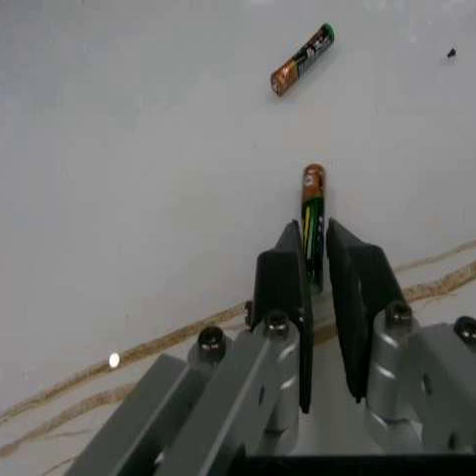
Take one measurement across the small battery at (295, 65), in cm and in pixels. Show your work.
Actual size ≈ 4.2 cm
Edges: (272, 88), (332, 31)
Size in the image = sqrt((332 - 272)^2 + (88 - 31)^2) = 83 px
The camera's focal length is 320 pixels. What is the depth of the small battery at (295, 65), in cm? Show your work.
Distance = focal length * actual size / size in the image = 320 * 4.2 / 83 = 16.2 cm
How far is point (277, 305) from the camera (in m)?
0.092
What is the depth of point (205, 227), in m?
0.141
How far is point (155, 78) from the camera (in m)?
0.195
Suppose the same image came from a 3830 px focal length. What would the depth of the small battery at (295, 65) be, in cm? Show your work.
Distance = focal length * actual size / size in the image = 3830 * 4.2 / 83 = 193.8 cm
